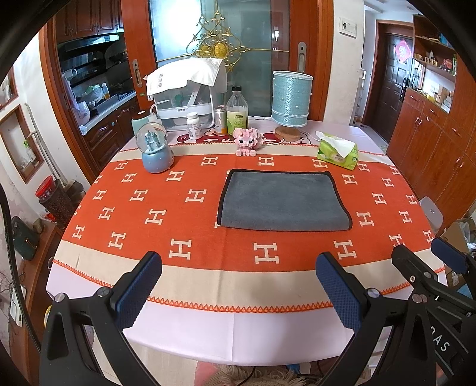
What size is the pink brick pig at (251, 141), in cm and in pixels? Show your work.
Real span ~ 8.7 cm
Opposite edges: (234, 142), (262, 141)
Apparent span = sqrt((262 - 234)**2 + (142 - 141)**2) = 28 px
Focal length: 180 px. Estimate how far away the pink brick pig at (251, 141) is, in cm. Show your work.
Distance from the camera = focal length * real span / apparent span = 180 * 8.7 / 28 = 55.9 cm
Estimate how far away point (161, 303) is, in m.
0.275
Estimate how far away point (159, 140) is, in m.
0.477
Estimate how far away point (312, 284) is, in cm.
29.0
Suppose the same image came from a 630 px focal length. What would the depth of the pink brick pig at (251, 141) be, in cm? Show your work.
Distance from the camera = focal length * real span / apparent span = 630 * 8.7 / 28 = 195.8 cm
